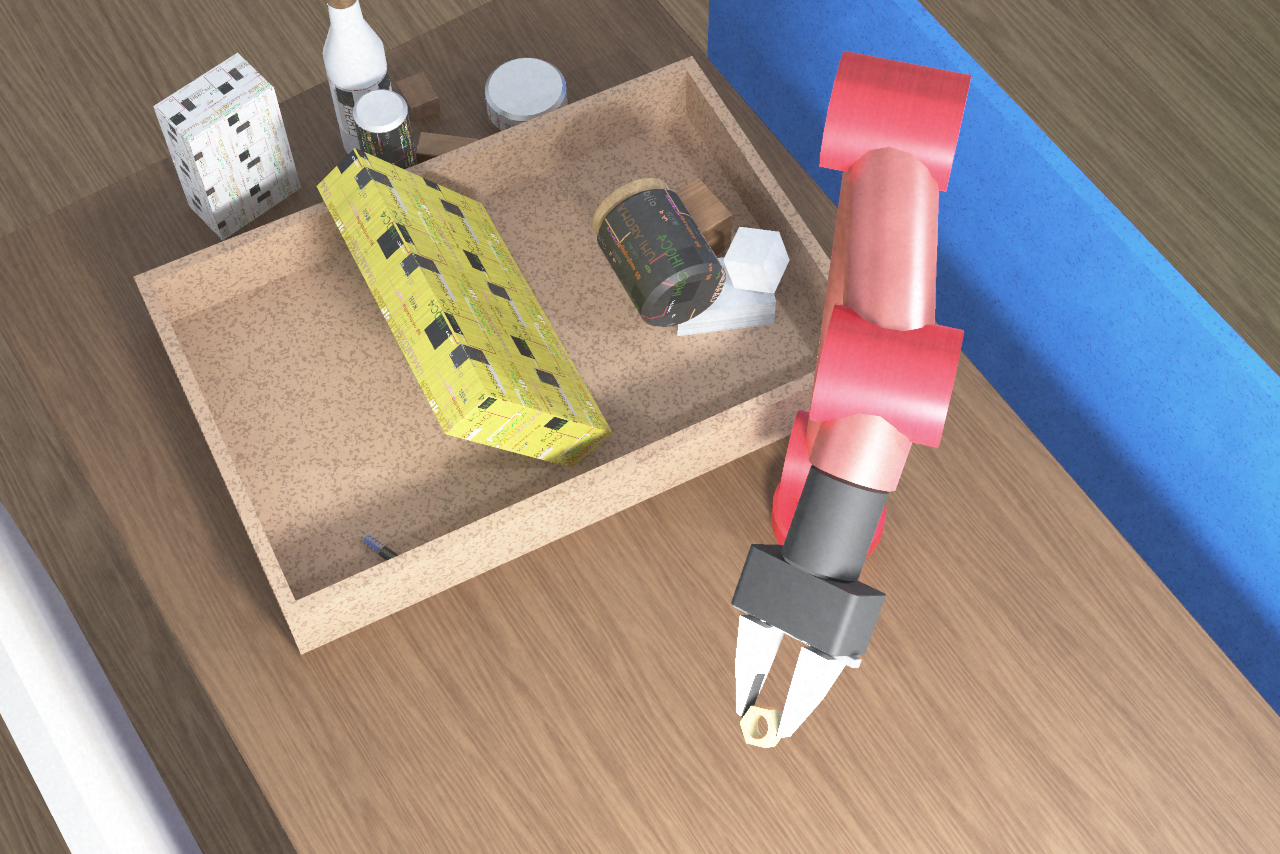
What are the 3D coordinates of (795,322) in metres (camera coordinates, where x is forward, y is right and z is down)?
(1.853, 0.153, -0.103)

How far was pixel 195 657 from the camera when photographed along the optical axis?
168.6cm

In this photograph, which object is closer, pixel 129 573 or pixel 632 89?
pixel 632 89

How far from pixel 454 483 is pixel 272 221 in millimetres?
365

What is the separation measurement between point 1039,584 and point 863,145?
624 millimetres

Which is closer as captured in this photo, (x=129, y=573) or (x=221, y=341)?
(x=221, y=341)

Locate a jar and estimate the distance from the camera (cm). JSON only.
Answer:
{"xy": [658, 252], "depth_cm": 174.1}

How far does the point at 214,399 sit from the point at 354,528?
20.1cm

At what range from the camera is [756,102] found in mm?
2346

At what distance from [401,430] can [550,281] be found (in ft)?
0.718

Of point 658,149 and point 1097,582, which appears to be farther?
point 658,149

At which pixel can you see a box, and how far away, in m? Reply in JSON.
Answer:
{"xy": [229, 145], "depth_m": 1.818}

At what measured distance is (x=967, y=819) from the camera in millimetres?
1605

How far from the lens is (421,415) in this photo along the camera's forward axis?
1.805m

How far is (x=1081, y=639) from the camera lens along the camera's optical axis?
168.7cm

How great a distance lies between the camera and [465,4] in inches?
118.91

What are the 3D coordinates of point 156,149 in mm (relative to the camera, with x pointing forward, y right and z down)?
(2880, -737, -423)

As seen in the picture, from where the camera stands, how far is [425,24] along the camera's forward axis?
300.0 centimetres

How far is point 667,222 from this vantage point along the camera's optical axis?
175.6 cm
